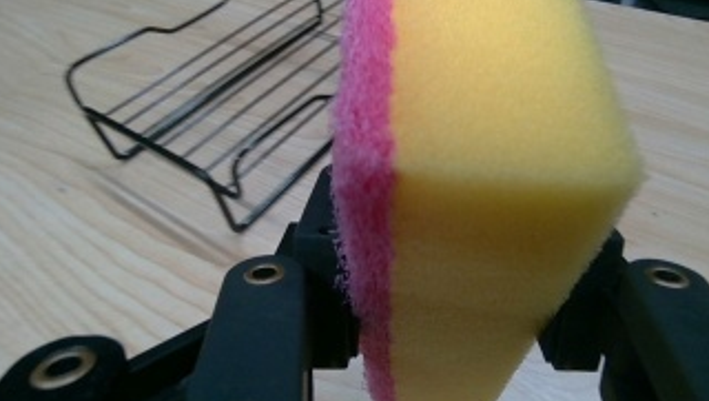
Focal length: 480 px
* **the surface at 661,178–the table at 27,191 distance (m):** 0.370
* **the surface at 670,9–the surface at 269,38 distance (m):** 1.663
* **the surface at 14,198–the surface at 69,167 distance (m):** 0.034
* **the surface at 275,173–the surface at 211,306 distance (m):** 0.087
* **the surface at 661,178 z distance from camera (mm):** 249
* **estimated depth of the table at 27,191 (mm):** 309
